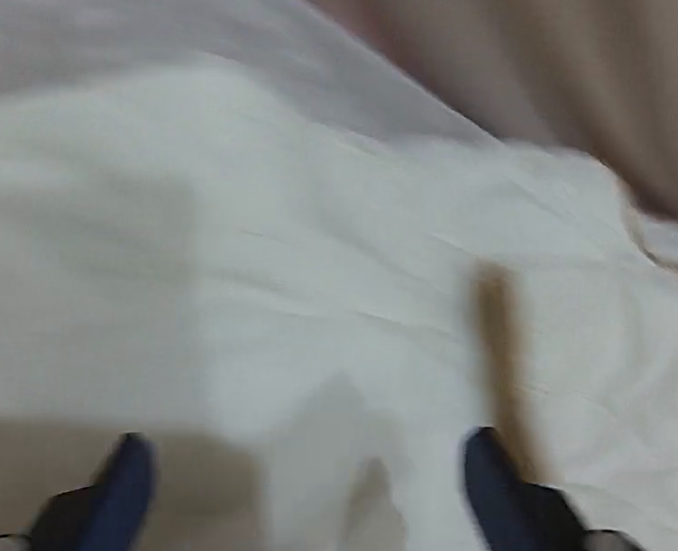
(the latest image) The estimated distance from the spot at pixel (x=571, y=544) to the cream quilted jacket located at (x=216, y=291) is 6.8 inches.
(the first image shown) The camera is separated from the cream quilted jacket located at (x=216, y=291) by 8.8 inches.
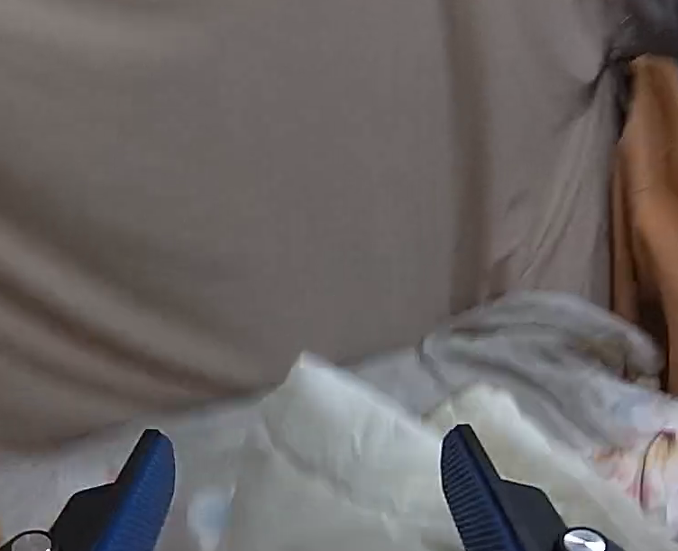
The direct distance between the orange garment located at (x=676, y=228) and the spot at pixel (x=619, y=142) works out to 6.7 inches.
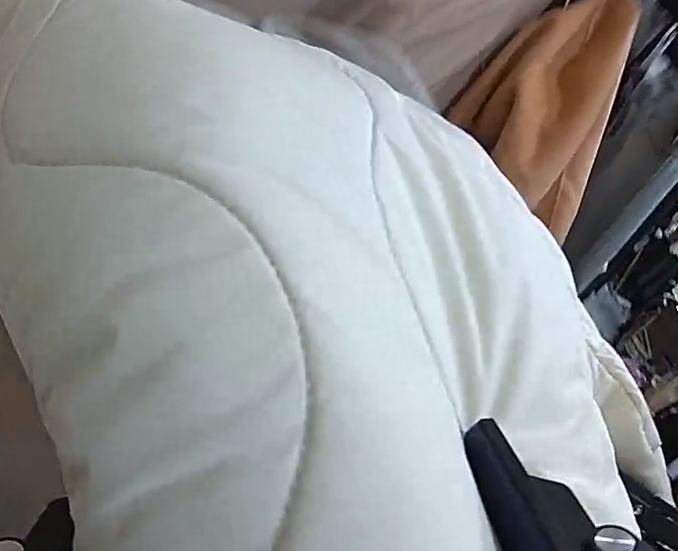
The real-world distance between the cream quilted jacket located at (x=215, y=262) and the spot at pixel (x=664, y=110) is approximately 39.1 inches.
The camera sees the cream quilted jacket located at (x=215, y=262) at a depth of 3.7 inches.
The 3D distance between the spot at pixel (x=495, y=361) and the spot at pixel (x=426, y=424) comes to 1.6 inches.
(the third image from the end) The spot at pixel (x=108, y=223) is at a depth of 8.6 inches.
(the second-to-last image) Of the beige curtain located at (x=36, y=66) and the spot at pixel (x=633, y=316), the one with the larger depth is the spot at pixel (x=633, y=316).
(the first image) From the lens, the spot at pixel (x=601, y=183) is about 13.6 inches away.
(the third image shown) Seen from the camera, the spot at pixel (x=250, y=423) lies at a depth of 3.3 inches.
